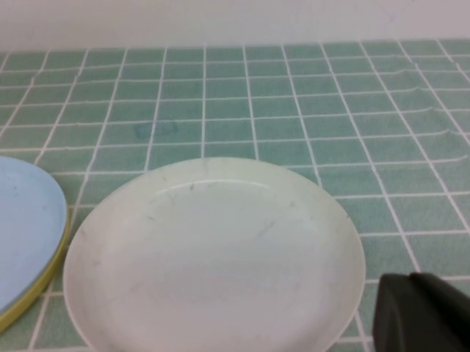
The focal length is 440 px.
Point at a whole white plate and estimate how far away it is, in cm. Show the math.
Position in the image: (216, 254)
Edges: (67, 254), (363, 254)
Apparent size = 363 − 67 = 296 px
True size ≈ 19.7 cm
Distance = focal length × true size / apparent size = 440 × 19.7 / 296 = 29.3 cm
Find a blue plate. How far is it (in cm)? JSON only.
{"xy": [33, 204], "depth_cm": 35.5}
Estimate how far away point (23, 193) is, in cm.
36.4
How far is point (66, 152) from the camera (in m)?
0.418
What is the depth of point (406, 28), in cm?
59.3
